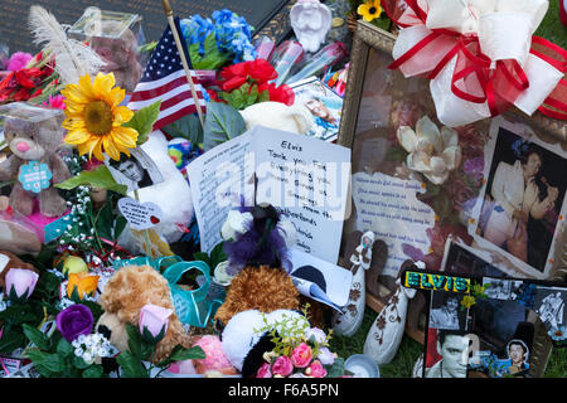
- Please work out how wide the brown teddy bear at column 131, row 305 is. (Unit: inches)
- 6.1 inches
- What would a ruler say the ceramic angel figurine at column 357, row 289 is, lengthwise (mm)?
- 203 millimetres
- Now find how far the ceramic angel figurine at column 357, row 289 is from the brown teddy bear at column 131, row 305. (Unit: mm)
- 448 millimetres
